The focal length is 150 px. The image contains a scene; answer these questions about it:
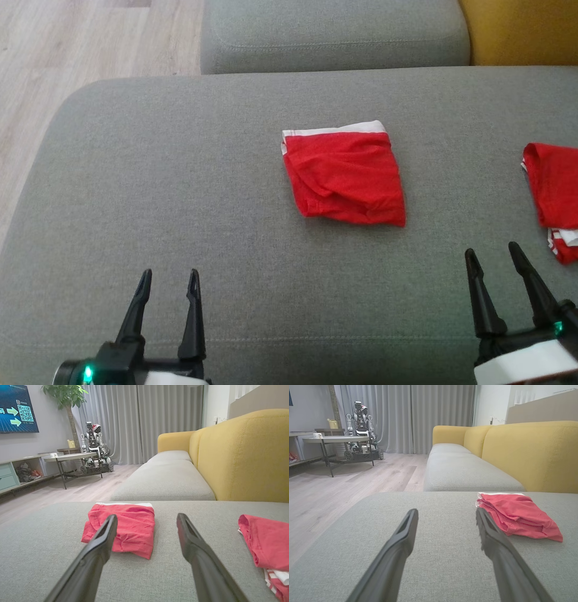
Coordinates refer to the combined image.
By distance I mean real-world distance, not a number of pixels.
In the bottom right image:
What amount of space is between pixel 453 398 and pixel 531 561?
404.0 centimetres

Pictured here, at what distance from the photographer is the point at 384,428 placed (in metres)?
3.81

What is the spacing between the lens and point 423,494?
560 mm

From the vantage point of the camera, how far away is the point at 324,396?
2.96 m

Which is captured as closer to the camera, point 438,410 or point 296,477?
point 296,477

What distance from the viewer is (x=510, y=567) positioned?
5.8cm

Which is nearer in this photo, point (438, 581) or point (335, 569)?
point (438, 581)

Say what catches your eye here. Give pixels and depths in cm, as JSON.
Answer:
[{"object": "round table", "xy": [334, 439], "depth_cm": 188.9}]

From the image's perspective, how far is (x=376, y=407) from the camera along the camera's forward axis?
3.64 m

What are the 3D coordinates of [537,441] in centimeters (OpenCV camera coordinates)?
(56.6, -28.5, 75.1)

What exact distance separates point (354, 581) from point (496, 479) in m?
0.78

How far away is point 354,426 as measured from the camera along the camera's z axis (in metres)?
2.72

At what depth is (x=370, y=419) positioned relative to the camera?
285.4 cm

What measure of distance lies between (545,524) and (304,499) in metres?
1.79

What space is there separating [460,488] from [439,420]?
11.289 ft

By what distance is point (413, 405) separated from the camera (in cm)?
359.2

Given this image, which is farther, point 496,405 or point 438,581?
point 496,405

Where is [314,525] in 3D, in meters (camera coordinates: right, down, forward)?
(-0.793, 0.217, 1.015)
